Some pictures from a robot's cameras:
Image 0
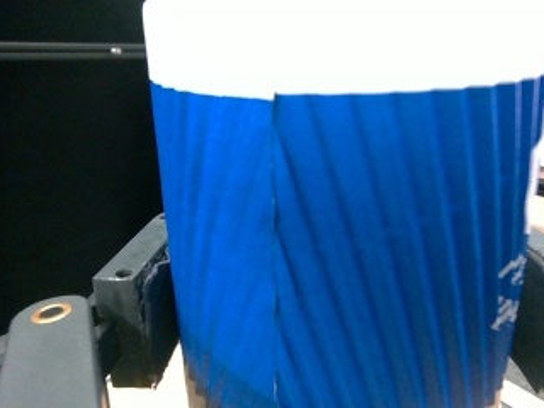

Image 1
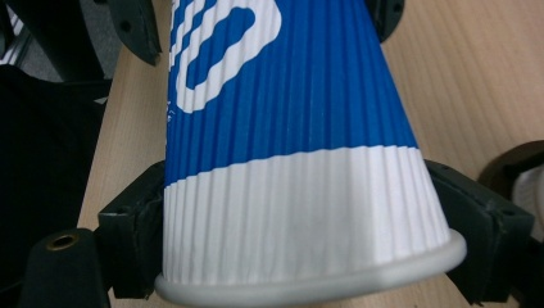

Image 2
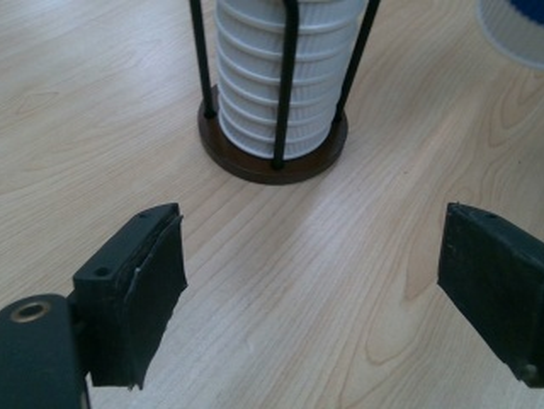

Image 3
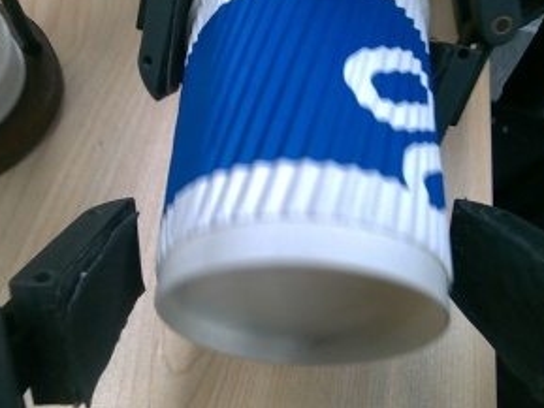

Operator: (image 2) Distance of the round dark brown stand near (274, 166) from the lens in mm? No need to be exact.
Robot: 237 mm.
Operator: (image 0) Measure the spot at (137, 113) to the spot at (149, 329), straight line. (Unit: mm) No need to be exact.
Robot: 1340 mm.
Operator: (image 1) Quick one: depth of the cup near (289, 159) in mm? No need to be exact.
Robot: 52 mm.
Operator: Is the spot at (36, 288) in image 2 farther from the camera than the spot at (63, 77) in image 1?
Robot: No.
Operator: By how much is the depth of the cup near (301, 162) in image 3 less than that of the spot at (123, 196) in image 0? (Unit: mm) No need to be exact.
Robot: 1305 mm.
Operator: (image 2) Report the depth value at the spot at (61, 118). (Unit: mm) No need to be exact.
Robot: 264 mm.
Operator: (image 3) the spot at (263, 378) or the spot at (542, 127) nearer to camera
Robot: The spot at (263, 378).
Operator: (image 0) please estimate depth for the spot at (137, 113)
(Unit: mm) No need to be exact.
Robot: 1294 mm.
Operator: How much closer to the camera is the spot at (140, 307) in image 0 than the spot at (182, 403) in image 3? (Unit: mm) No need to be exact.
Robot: 83 mm.
